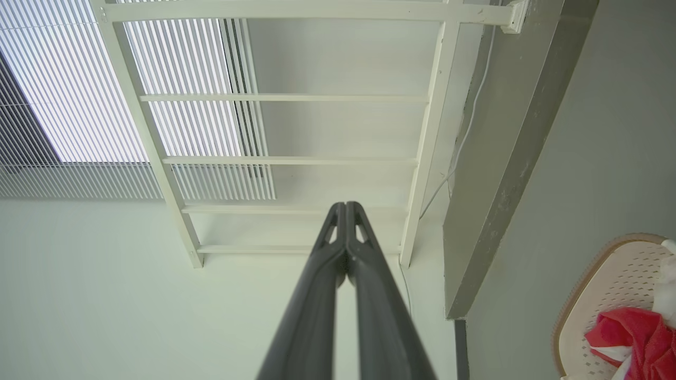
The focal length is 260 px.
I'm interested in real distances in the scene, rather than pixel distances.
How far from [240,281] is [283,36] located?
36.69 inches

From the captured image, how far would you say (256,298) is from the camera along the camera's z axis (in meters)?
1.032

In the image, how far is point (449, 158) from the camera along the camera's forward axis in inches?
41.55

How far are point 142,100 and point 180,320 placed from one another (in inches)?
32.49

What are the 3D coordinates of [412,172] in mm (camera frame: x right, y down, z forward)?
(322, -68, 1104)

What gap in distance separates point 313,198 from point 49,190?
4.293 ft

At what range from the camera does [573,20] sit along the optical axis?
19.35 inches

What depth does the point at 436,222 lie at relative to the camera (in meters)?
1.104

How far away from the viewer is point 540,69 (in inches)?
21.69

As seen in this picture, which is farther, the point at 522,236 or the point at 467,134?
the point at 467,134

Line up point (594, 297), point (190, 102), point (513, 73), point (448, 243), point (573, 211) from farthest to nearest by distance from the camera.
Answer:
point (448, 243), point (190, 102), point (513, 73), point (573, 211), point (594, 297)

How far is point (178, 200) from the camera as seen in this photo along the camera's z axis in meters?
0.957

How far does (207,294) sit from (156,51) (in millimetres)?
893

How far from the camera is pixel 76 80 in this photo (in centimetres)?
95.2

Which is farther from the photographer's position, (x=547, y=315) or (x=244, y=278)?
(x=244, y=278)

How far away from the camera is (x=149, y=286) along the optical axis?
3.480 ft

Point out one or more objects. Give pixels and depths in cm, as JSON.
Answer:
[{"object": "basket", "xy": [613, 285], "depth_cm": 34.0}]

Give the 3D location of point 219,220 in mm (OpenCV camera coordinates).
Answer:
(-493, 135, 1092)
